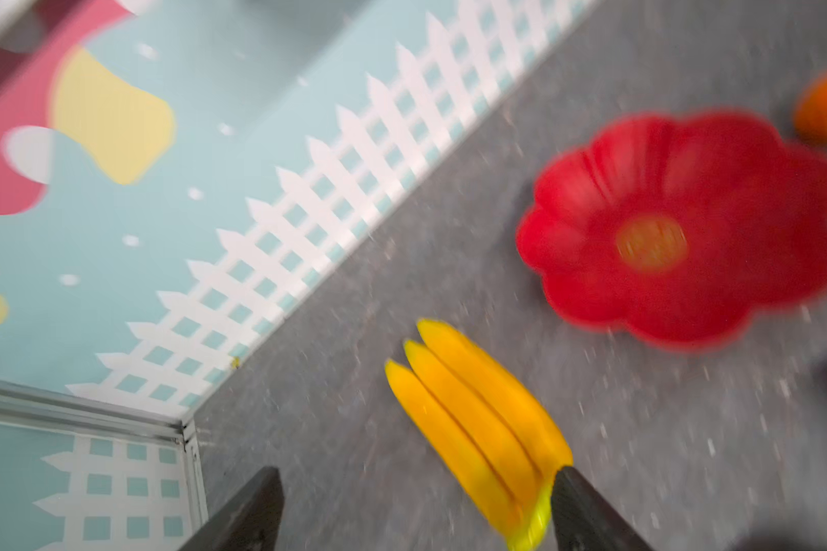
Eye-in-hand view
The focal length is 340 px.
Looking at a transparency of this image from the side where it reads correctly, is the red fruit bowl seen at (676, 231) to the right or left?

right

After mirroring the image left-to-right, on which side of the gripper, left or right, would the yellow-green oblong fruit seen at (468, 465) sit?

left

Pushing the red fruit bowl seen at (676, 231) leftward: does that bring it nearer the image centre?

yes

